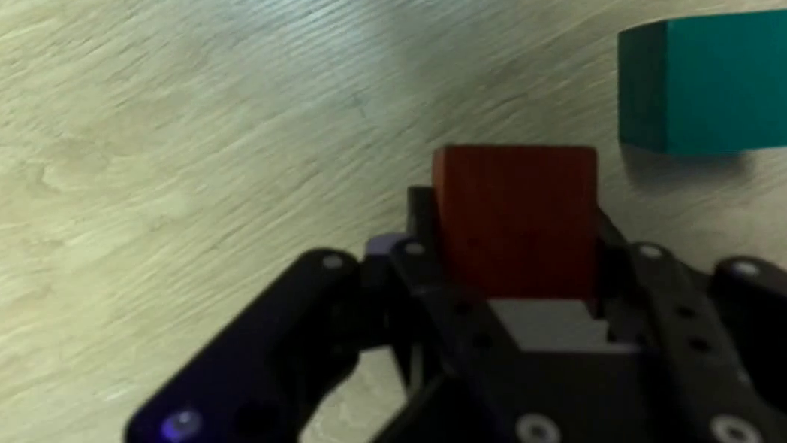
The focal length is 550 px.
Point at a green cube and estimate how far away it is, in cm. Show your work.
Position in the image: (715, 69)
Edges: (711, 16), (722, 152)
Apparent size = sqrt((722 - 711)^2 + (152 - 16)^2) = 136 px
Actual size: about 4.9 cm
Depth = focal length * actual size / apparent size = 550 * 4.9 / 136 = 19.8 cm
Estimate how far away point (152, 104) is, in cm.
25.7
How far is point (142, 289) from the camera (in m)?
0.272
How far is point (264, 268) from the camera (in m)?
0.267
